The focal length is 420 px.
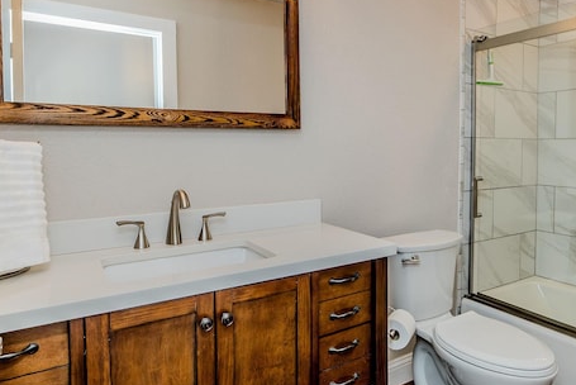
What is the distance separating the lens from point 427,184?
7.33 ft

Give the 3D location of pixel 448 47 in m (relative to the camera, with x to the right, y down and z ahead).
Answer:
(0.90, -0.81, 2.24)

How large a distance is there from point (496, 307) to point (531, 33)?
1524 millimetres

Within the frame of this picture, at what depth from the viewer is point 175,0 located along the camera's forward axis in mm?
1590

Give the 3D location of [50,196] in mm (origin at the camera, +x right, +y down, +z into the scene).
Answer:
(-770, 11, 1471)

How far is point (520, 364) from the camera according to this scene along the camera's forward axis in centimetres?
145

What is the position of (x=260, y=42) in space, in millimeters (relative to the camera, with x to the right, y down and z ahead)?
(-112, -624, 1740)

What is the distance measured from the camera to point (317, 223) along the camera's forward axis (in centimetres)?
190

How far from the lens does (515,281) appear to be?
2397 millimetres

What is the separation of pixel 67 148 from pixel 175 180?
14.1 inches

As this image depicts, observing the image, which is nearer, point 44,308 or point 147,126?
point 44,308

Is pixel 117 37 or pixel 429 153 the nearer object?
pixel 117 37

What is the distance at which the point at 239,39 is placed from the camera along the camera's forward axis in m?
1.71

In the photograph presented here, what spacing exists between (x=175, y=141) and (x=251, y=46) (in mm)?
500

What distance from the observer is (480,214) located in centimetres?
238

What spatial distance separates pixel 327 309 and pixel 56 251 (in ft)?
2.97

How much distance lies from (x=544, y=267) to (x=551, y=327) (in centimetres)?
53

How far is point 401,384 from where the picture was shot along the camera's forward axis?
2.17 m

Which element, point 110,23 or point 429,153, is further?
point 429,153

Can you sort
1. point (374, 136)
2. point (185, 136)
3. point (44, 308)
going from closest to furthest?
point (44, 308) < point (185, 136) < point (374, 136)

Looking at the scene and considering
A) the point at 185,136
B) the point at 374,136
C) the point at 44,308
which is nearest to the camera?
the point at 44,308

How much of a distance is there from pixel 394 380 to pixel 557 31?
79.8 inches

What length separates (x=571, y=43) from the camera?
6.73ft
